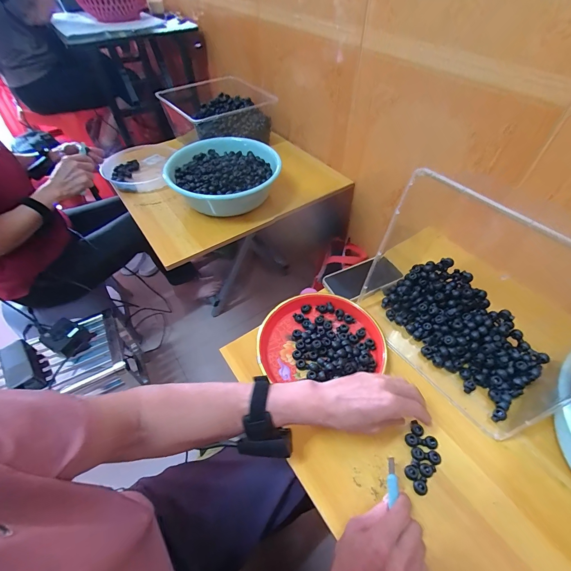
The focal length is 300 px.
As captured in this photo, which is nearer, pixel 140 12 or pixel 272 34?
pixel 272 34

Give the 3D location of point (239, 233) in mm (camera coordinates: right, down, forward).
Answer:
(-115, -129, 752)

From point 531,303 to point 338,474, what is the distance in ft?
1.711

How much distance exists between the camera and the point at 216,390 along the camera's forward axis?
0.377 m

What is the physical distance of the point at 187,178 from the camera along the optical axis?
78.0 centimetres

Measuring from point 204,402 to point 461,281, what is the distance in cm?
47.1

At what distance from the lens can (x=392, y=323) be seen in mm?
583

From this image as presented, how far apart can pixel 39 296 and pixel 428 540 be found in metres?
0.964

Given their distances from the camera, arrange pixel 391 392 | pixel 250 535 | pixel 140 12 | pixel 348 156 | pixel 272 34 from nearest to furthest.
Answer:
1. pixel 391 392
2. pixel 250 535
3. pixel 348 156
4. pixel 272 34
5. pixel 140 12

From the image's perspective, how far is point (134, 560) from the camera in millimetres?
297

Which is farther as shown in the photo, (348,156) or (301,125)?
(301,125)

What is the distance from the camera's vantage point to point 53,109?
124.6 cm

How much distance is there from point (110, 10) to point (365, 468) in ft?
5.278

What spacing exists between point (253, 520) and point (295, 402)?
9.62 inches

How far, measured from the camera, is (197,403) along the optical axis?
1.178ft

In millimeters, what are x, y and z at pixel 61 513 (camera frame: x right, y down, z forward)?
(-189, 193, 255)

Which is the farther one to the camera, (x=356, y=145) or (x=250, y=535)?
(x=356, y=145)

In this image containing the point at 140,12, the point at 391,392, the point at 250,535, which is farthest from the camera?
the point at 140,12

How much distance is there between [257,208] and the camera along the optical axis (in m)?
0.800

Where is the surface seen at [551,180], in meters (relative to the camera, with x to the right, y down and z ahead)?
(0.453, -0.179, 0.515)

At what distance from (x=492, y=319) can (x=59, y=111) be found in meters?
1.679

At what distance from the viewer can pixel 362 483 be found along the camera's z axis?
1.373 feet

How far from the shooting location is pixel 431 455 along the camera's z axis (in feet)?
1.417
